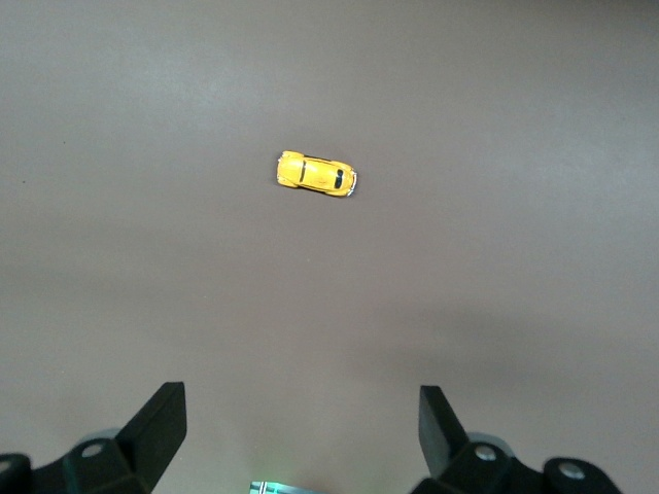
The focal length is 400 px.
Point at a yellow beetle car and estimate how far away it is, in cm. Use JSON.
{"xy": [299, 170], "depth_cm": 53.6}
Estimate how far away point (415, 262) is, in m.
0.59
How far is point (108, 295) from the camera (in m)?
0.61
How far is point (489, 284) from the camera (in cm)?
59.3
